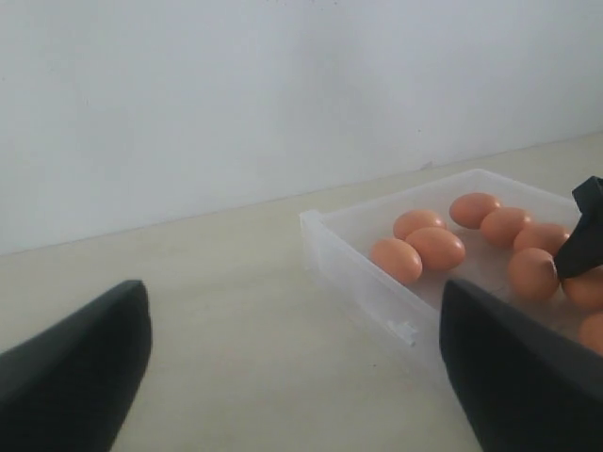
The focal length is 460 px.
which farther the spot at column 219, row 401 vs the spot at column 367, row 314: The spot at column 367, row 314
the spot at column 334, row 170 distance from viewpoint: 28.7 inches
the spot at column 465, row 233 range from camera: 20.6 inches
